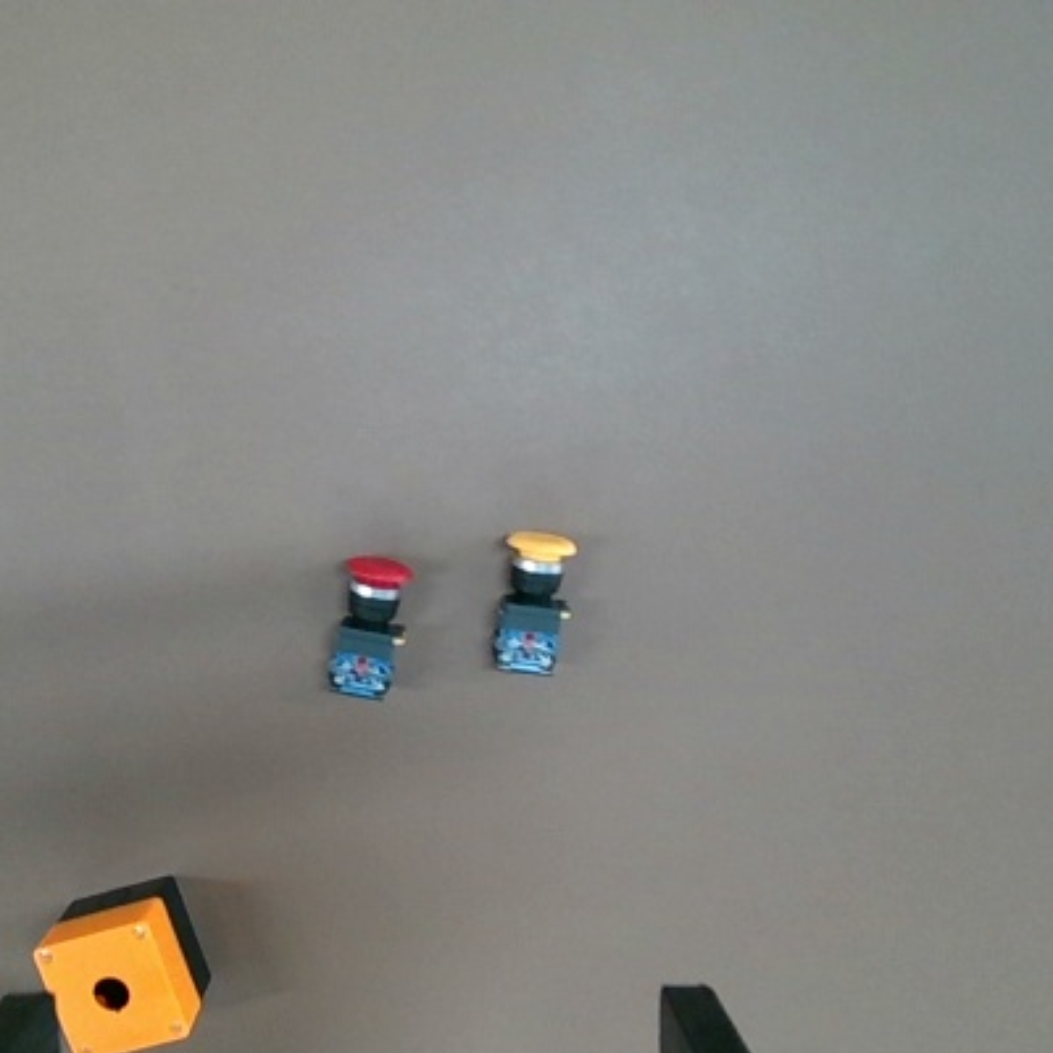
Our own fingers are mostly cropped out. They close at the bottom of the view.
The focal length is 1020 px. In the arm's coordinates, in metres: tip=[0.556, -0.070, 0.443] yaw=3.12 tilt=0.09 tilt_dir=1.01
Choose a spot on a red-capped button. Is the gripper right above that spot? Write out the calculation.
Red-capped button: at (377, 572)
Where the gripper would land: (434, 592)
Error right in the image: about -0.031 m
Error up in the image: about 0.016 m
Image right, in the arm's axes = (cos(yaw), sin(yaw)) = (cos(3.12), sin(3.12)) = (-1.000, 0.022)
Image up, in the arm's axes = (-sin(yaw), cos(yaw)) = (-0.022, -1.000)
Move = error right * image right + error up * image up = -0.031 * (-1.000, 0.022) + 0.016 * (-0.022, -1.000) = (0.031, -0.017) m
Goal = tip + move = (0.556, -0.070) + (0.031, -0.017) = (0.587, -0.087) m
Length of the move = sqrt(0.031^2 + (-0.017)^2) = 0.035 m
Lined up (within 0.02 m)? 0.035 >= 0.02, so no
